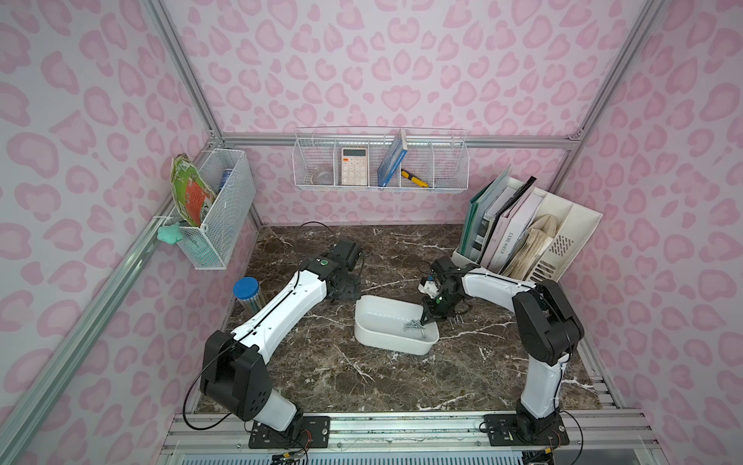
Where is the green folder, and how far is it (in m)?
(475, 205), 0.848 m
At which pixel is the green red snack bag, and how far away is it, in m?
(194, 195), 0.778 m
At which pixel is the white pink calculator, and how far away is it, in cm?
(354, 160), 96.4 cm
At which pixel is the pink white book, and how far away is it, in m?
(513, 225), 0.879 m
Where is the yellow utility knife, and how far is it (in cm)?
(404, 173), 100.4 cm
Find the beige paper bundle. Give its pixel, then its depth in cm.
(544, 229), 99.3 cm
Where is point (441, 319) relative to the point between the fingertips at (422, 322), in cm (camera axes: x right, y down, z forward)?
5.0, -2.5, -6.5
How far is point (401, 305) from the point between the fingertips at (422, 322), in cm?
8.9
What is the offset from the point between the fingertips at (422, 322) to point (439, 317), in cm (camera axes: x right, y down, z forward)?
4.0, -3.3, -7.5
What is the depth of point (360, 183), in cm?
97.4
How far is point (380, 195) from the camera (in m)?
1.175
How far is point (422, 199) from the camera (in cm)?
118.9
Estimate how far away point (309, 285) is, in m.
0.545
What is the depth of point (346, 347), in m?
0.899
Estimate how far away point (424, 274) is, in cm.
107.2
